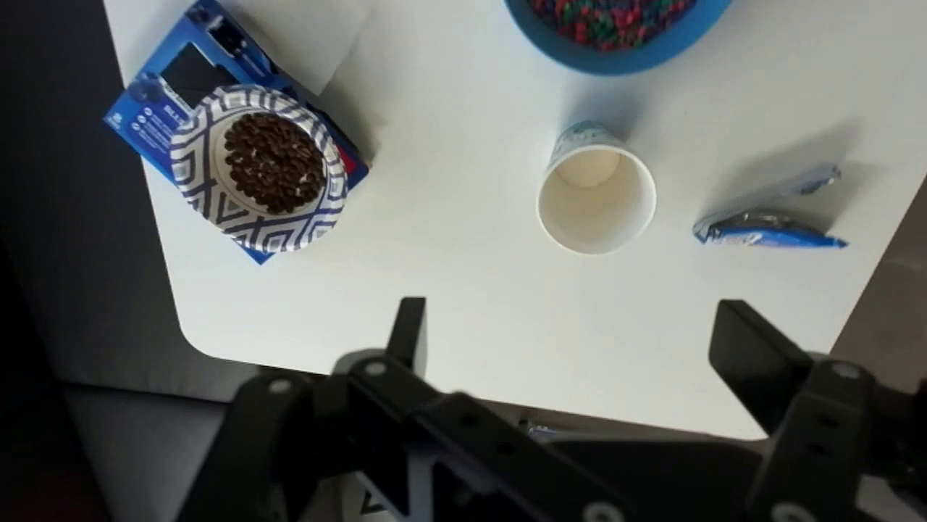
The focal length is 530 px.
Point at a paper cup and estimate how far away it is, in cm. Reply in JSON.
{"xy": [597, 214], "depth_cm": 46.4}
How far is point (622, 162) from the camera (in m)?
0.47
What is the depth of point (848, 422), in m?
0.09
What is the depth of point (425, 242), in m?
0.58
